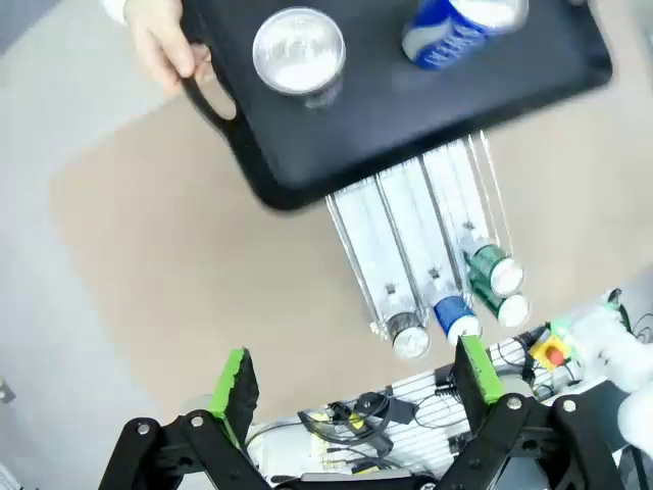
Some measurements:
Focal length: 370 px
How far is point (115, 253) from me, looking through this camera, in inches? Somewhere near 22.7 in.
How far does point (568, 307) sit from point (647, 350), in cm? The distance is about 23.6 cm.
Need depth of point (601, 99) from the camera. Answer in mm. I'd estimate 494 mm.
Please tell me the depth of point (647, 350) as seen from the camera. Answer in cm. 56.4 cm.
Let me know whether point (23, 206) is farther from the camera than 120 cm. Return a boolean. false
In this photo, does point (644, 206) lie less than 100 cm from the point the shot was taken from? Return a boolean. true
